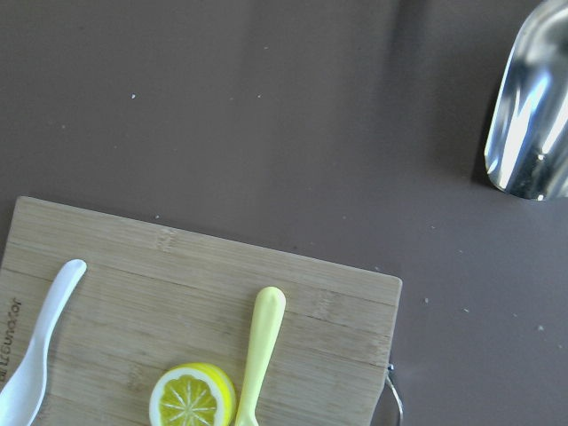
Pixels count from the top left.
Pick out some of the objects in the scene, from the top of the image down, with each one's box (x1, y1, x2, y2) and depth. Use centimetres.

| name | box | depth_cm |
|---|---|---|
| shiny metal scoop | [485, 0, 568, 201] | 29.2 |
| wooden cutting board | [0, 197, 401, 426] | 32.8 |
| white spoon | [0, 259, 86, 426] | 32.2 |
| yellow utensil | [234, 287, 286, 426] | 30.3 |
| yellow lemon half | [149, 363, 236, 426] | 29.4 |

